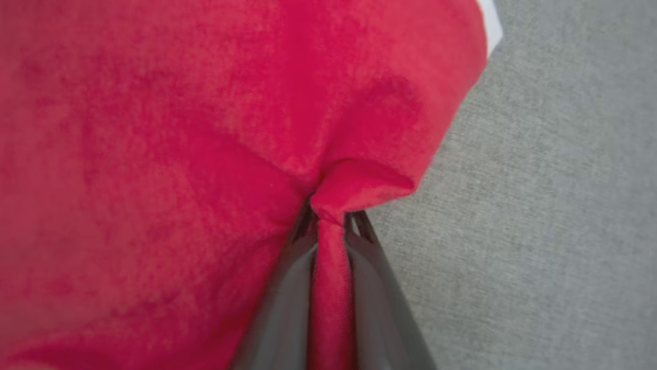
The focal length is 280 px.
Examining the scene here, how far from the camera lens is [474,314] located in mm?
117

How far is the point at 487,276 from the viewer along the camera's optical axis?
0.388ft

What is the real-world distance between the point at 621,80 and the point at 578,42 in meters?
0.032

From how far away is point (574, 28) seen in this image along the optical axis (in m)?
0.135

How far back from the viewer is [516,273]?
12.1 centimetres

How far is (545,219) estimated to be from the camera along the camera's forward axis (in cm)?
12.5

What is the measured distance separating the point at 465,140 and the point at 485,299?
0.065m

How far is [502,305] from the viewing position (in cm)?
12.0

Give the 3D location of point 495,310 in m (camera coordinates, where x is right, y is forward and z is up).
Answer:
(0.068, 0.119, -0.051)

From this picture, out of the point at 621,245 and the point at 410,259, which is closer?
the point at 410,259

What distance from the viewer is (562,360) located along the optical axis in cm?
12.6

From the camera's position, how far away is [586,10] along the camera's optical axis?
0.138 metres

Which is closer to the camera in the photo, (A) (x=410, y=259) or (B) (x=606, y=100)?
(A) (x=410, y=259)

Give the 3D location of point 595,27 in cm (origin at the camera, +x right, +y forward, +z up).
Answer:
(13.5, 13.9, 8.0)

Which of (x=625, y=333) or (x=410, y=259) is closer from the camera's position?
(x=410, y=259)

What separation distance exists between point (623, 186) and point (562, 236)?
4.6 cm

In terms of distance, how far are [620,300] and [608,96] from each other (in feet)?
0.325

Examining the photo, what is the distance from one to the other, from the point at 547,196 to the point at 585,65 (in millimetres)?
70

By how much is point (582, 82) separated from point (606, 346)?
0.126 m

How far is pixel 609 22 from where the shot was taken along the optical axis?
0.142m

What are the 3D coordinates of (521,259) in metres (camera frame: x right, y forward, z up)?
(0.082, 0.122, -0.031)
